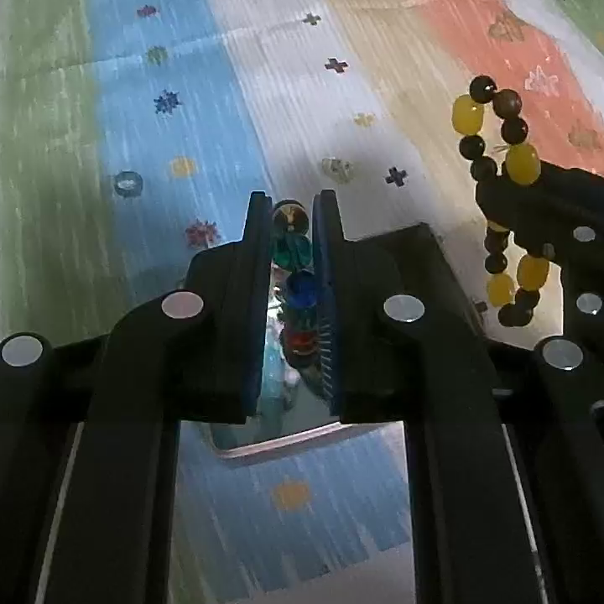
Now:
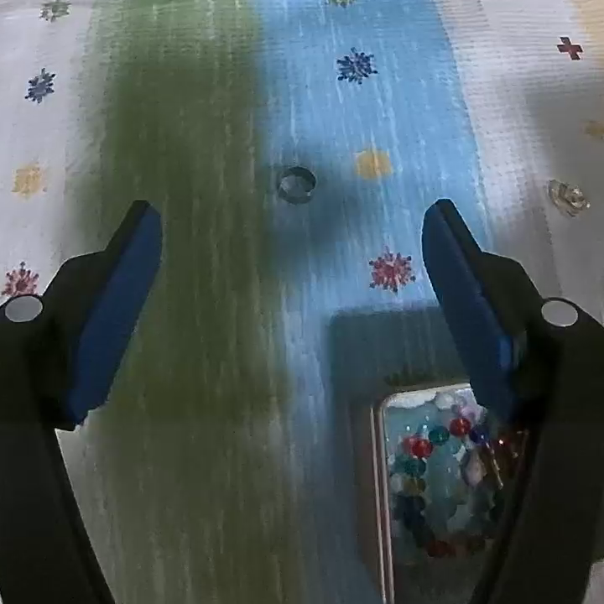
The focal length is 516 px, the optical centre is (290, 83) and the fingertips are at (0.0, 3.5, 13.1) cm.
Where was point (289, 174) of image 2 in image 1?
[123, 178]
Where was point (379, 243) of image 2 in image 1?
[192, 217]
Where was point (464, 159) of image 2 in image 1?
[252, 155]
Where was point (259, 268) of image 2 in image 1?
[106, 245]
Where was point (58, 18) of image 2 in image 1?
out of view
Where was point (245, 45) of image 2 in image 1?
[88, 99]
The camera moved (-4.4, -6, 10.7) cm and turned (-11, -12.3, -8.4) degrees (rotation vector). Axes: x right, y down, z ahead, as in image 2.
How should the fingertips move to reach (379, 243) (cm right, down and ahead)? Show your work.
Same point in image 1: (192, 217)
Lens distortion: small
Corrected for the turn = (192, 217) rotated by (11, 12.3, 8.4) degrees = (295, 107)
Disparity in y = 107 − 243 = -136 px
Pixels from centre = 107 − 83 = 24 px
Depth = (focal length × move down − pixels from centre × move ahead) / disparity = (516 × (-6) − 24 × 10.7) / (-136) = (-3096 − 256.8) / (-136) = -3352.8 / (-136) = 24.7 cm
Right of the camera ≈ 4.5 cm
Down from the camera ≈ 8.0 cm
From the fingertips = (right, down, depth) − fingertips = (4.5, 8.0, 24.7) − (0.0, 3.5, 13.1) = (4.5, 4.5, 11.6) cm
Between the fingers? no
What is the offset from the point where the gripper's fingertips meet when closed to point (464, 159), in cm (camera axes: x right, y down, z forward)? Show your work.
Same point in image 1: (252, 155)
Lens distortion: too large to triangulate
Depth by eye ≈ 26.5 cm
Right of the camera ≈ 9.4 cm
Down from the camera ≈ 4.1 cm
From the fingertips = (right, down, depth) − fingertips = (9.4, 4.1, 26.5) − (0.0, 3.5, 13.1) = (9.4, 0.6, 13.4) cm
Between the fingers? no
